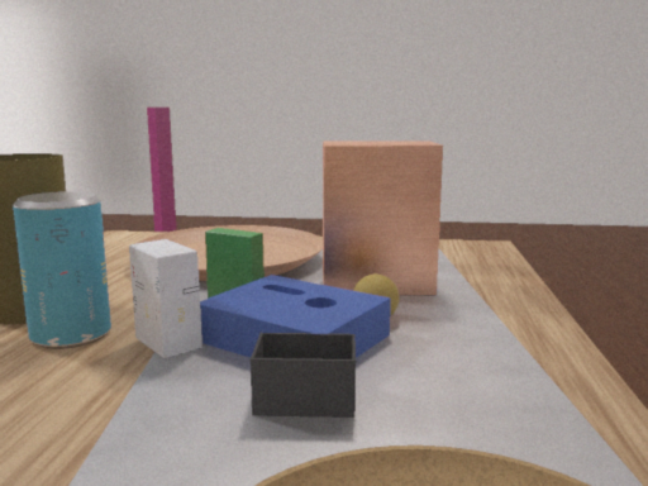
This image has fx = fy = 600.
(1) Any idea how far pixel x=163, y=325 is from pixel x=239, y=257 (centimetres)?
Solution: 12 cm
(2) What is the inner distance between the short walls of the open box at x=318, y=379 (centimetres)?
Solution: 6 cm
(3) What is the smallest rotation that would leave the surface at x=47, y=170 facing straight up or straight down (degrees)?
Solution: 89°
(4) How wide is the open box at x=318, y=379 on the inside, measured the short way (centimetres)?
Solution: 4 cm
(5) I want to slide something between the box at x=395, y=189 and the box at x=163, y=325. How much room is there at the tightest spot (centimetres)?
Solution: 16 cm
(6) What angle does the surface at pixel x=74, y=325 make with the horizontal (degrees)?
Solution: 90°
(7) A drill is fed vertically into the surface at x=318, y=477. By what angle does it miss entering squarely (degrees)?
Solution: 43°
